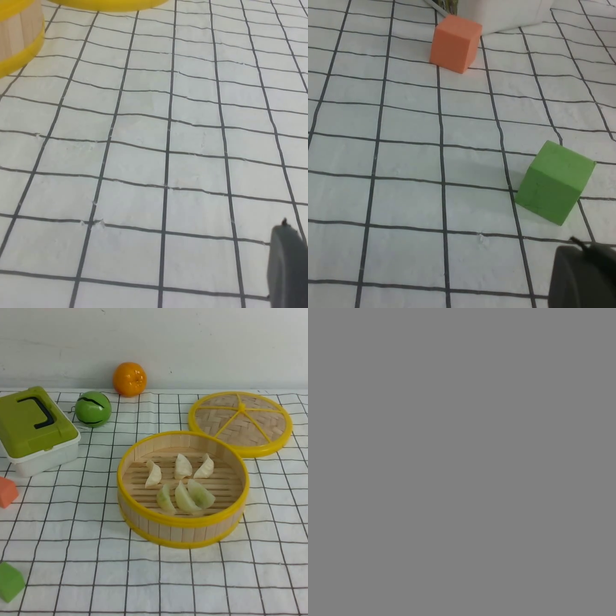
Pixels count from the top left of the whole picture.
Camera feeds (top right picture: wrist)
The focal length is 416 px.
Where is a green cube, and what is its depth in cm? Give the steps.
Location: (554, 181)
Opposite edges: (537, 215), (570, 149)
Apparent span = √((570 - 537)² + (215 - 149)²) = 74 px
Physical span ≈ 5.0 cm
Distance from the camera = focal length · physical span / apparent span = 416 · 5.0 / 74 = 28.1 cm
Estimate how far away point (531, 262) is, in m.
0.252
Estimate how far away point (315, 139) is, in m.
0.302
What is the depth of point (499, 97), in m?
0.375
